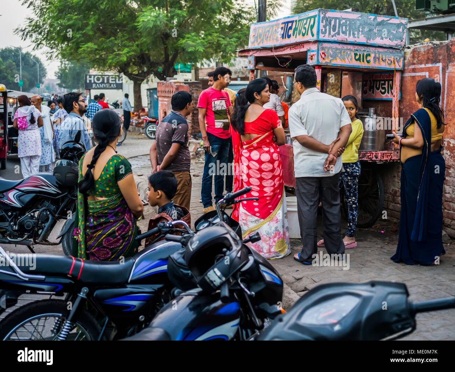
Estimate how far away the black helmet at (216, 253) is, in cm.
209.6
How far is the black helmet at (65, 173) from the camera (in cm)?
500.8
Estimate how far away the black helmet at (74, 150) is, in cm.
529.3
